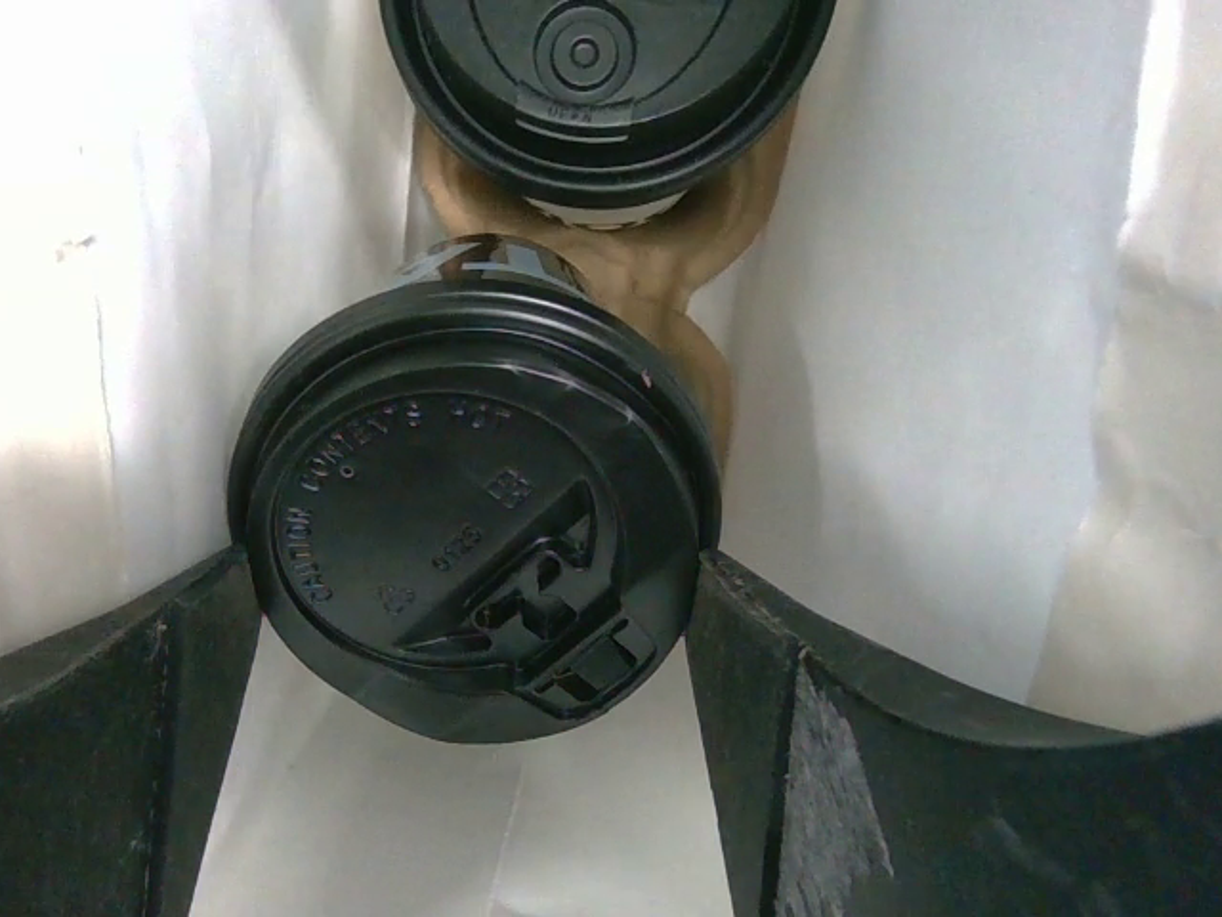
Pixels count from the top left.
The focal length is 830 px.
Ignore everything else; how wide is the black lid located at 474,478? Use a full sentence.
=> A grasp on the black lid located at 474,478 requires a jaw opening of about 3.3 inches.
